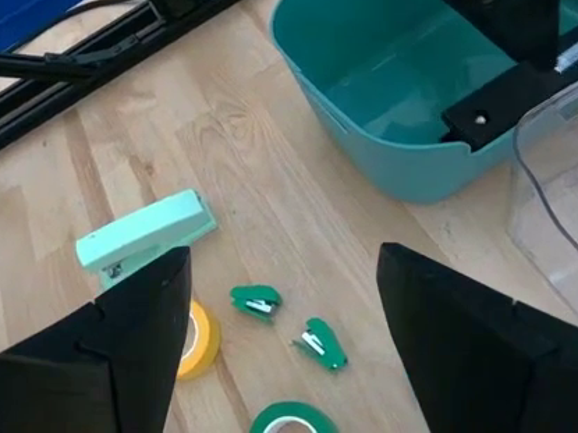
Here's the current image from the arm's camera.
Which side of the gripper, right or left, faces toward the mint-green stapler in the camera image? left
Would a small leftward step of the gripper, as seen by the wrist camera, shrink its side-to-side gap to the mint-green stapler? yes
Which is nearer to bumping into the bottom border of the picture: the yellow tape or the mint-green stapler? the yellow tape
